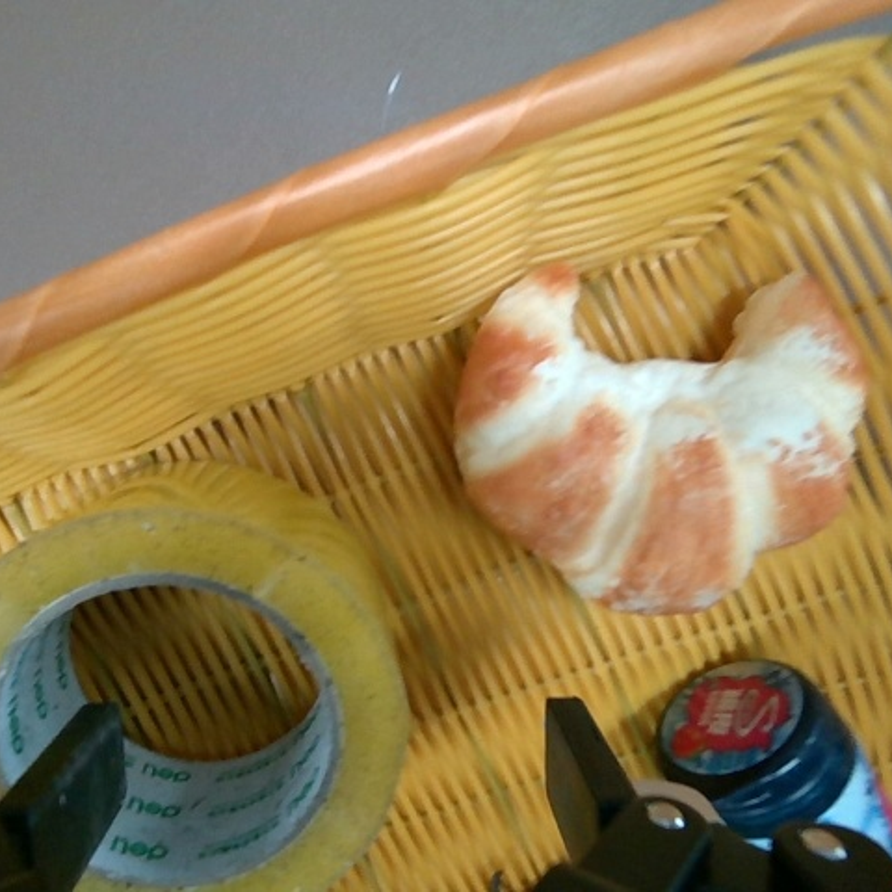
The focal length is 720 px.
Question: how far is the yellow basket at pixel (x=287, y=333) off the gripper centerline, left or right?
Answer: The left-right offset of the yellow basket at pixel (x=287, y=333) with respect to the end effector is 0.011m left.

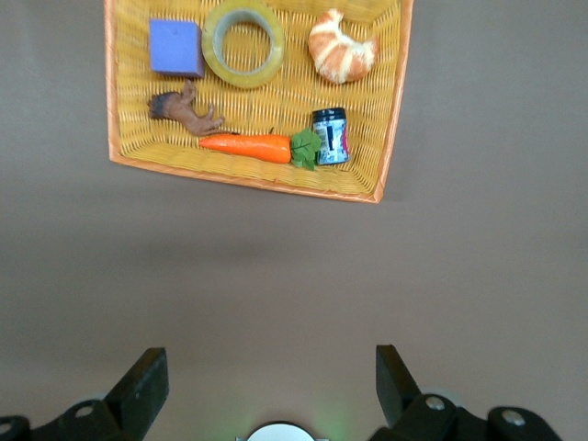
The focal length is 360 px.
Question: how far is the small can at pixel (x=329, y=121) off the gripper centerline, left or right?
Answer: The left-right offset of the small can at pixel (x=329, y=121) with respect to the end effector is 0.061m right.

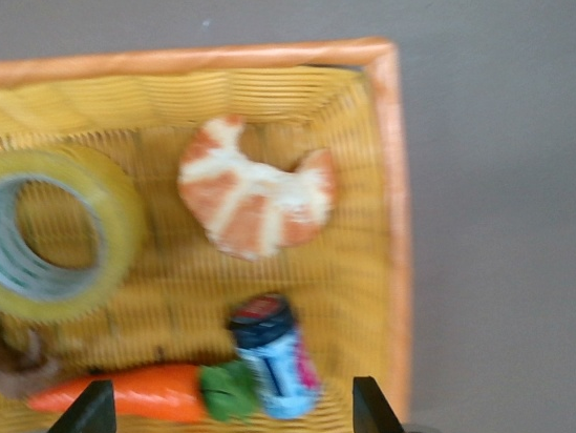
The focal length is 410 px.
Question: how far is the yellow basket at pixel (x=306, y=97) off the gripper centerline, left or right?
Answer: The left-right offset of the yellow basket at pixel (x=306, y=97) with respect to the end effector is 0.039m right.

